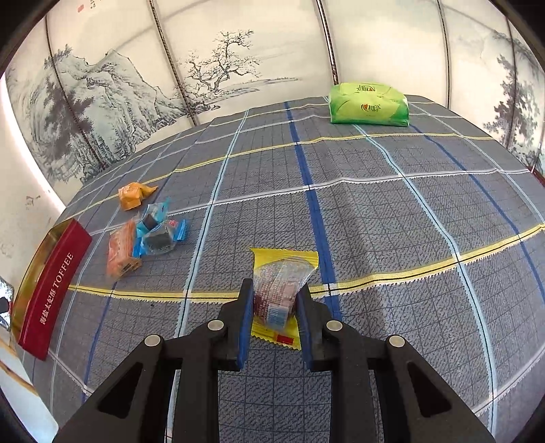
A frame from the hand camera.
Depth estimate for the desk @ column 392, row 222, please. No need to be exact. 150 mm
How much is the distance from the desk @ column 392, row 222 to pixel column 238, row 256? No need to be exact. 127 mm
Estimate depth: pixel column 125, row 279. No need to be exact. 172 mm
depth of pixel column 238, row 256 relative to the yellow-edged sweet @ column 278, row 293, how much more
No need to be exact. 58 mm
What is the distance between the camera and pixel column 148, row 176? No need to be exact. 344 mm
